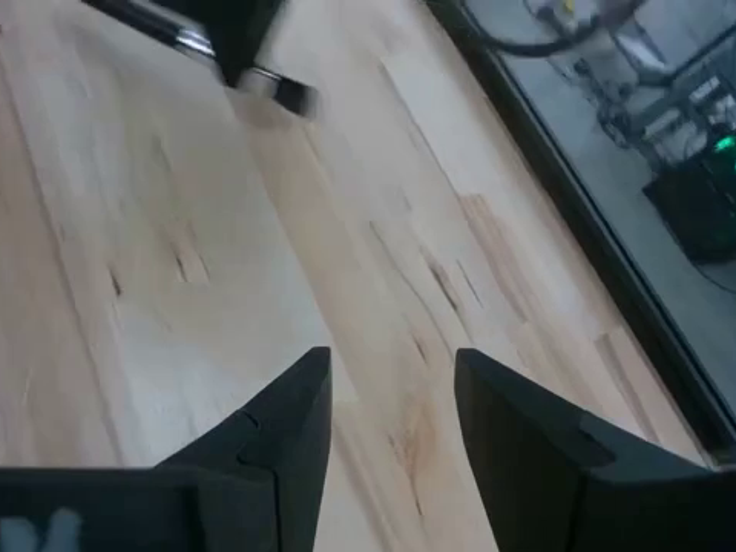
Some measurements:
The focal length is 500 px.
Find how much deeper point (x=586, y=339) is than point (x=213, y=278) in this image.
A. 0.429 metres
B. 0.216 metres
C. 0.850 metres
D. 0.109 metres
D.

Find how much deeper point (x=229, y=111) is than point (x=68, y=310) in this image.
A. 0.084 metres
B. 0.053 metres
A.

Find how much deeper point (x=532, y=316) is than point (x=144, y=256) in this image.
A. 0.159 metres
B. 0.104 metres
B.

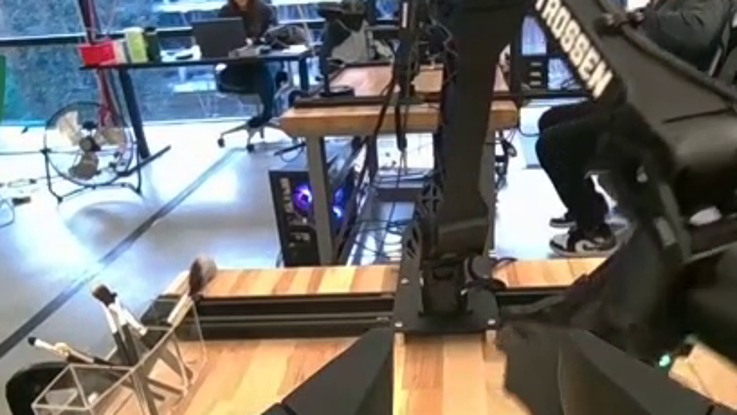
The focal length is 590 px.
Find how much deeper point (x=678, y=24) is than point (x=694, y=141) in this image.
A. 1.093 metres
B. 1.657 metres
B.

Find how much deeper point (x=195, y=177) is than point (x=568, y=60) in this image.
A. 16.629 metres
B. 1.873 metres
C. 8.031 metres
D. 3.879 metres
D.

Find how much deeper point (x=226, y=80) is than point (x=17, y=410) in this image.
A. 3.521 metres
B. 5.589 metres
A.

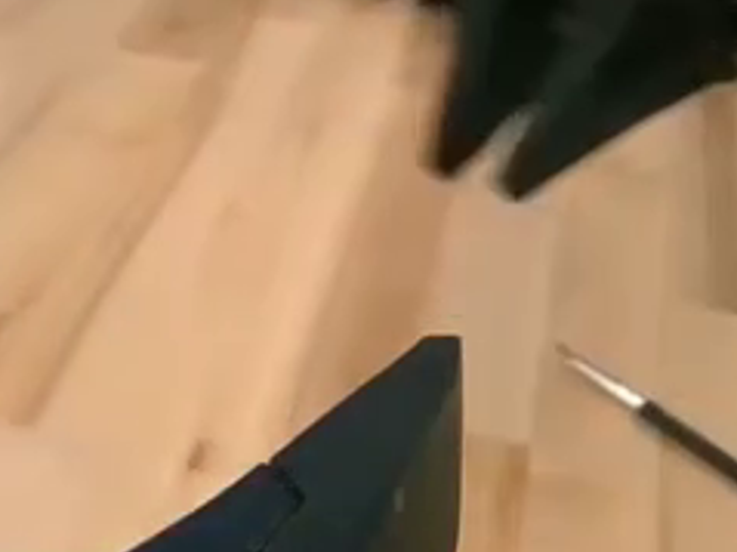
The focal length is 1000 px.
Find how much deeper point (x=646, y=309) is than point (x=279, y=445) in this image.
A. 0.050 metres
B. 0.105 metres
A.

